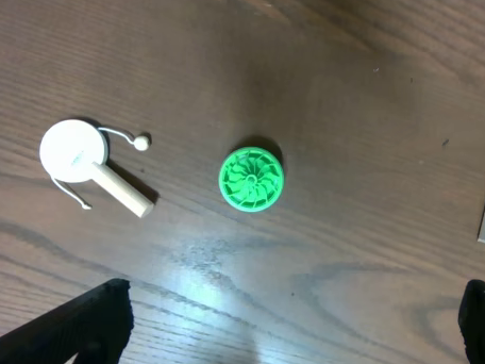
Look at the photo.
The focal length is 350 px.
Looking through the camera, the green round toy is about 28 cm away.
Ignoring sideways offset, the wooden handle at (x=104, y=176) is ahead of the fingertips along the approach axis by 18 cm.
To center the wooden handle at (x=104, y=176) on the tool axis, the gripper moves 15 cm to the left and 5 cm down.
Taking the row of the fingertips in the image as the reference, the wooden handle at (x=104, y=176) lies above it.
